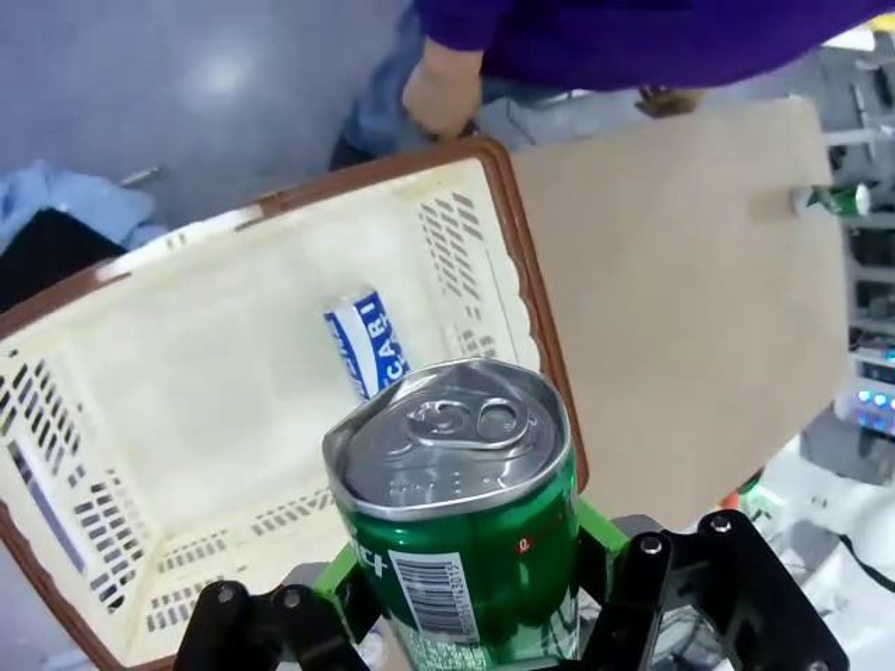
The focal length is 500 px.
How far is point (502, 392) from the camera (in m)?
0.111
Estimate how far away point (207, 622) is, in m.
0.088
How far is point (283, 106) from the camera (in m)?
1.093
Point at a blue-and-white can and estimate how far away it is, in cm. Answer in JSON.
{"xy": [365, 341], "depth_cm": 43.2}
